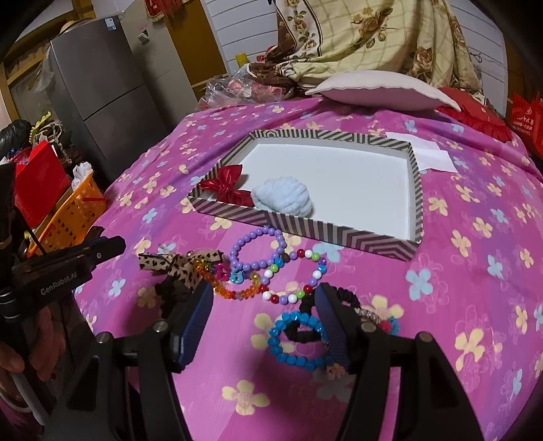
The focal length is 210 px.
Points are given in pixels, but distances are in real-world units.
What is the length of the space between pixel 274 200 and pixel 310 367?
0.189 metres

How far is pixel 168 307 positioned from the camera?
218mm

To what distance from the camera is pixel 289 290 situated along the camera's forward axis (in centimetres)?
21.4

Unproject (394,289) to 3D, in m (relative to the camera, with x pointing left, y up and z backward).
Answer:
(-0.138, -0.059, -0.178)

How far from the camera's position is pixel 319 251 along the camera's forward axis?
23.5cm

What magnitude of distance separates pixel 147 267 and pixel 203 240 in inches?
3.64

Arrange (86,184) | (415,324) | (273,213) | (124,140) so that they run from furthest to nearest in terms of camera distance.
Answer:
(124,140)
(86,184)
(273,213)
(415,324)

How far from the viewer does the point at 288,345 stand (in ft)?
0.576

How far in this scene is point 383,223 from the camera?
23.1 cm

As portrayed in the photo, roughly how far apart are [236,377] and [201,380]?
40 millimetres

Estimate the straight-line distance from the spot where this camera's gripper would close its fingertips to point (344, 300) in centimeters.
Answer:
9.8

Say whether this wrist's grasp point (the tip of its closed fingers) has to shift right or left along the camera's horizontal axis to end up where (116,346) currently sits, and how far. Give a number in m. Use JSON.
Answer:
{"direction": "left", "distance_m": 0.061}

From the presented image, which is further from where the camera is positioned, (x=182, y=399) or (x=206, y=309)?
(x=182, y=399)

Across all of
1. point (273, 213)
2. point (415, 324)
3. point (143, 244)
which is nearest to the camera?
point (415, 324)

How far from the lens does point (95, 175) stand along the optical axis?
1.062 metres

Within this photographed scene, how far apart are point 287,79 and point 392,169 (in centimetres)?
73.1

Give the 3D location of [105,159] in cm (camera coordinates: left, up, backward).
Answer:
(96.4, 44.8, -95.8)

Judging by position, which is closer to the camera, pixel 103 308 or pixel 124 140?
pixel 103 308

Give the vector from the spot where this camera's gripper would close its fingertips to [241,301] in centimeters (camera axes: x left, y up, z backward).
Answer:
(2.4, -4.0, -9.0)

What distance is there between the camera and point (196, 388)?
0.529 ft

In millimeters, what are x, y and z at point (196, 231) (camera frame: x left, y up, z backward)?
(102, 1, -314)

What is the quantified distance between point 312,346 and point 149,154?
796 millimetres

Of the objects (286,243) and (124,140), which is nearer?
(286,243)

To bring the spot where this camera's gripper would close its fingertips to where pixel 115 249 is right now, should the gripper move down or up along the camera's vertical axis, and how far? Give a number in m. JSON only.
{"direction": "up", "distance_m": 0.020}

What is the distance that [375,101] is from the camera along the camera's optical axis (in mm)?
412

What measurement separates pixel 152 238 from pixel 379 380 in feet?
1.215

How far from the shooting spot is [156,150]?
2.131 ft
